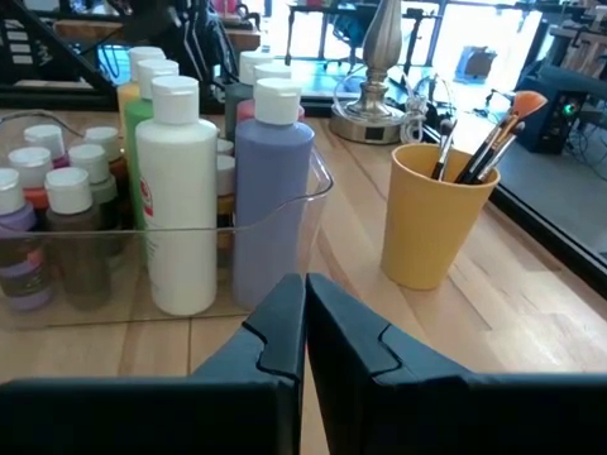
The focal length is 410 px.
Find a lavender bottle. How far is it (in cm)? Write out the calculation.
Location: (273, 138)
Opposite edges: (237, 192), (304, 194)
Size in the image = √((304 − 237)² + (194 − 192)²) = 67 px
Physical size ≈ 4.3 cm
Depth = focal length × physical size / size in the image = 410 × 4.3 / 67 = 26.3 cm
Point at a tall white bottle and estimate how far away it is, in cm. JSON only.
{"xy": [176, 138], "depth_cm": 22.9}
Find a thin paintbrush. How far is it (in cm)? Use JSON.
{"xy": [436, 166], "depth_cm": 33.8}
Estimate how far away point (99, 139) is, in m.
0.319
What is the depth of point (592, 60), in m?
3.158
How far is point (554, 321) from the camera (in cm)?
32.8
